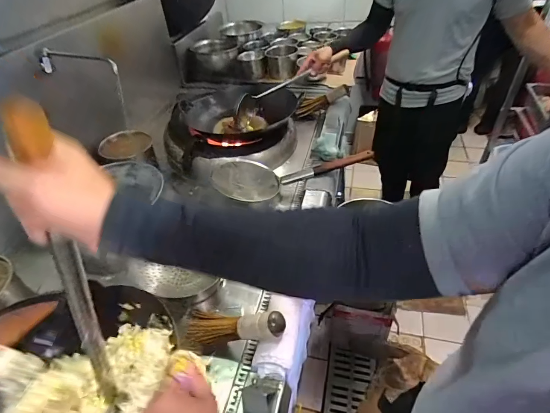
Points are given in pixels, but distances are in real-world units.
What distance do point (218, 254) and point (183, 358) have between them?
194 mm

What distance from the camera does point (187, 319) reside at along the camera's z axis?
2.581 ft

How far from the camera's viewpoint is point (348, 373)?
1381 millimetres

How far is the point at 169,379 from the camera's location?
0.384 m

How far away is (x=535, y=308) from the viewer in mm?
216

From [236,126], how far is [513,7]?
1.059 m

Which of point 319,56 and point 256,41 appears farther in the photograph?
point 256,41

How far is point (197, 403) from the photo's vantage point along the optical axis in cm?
37.5

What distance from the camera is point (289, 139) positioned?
131.0 centimetres

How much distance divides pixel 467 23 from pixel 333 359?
4.530ft

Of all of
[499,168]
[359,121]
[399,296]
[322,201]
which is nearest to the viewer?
[499,168]

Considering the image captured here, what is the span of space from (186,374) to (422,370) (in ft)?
4.389

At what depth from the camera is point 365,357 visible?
4.592ft

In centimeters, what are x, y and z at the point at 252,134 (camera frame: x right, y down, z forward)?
(-8.1, -26.0, 117.3)

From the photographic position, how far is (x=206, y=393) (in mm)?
392

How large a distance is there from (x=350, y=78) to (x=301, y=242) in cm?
172.0

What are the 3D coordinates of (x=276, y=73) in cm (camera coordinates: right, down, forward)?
(0.8, -68.8, 167.6)

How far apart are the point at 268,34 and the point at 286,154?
98.4 centimetres

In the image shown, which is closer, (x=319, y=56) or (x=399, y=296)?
(x=399, y=296)

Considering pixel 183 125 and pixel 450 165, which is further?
pixel 450 165

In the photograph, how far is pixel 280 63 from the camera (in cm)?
167.2

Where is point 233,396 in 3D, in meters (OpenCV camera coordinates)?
(-0.088, 0.406, 0.690)

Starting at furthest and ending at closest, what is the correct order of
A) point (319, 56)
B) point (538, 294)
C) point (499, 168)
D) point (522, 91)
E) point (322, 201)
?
point (522, 91), point (319, 56), point (322, 201), point (499, 168), point (538, 294)
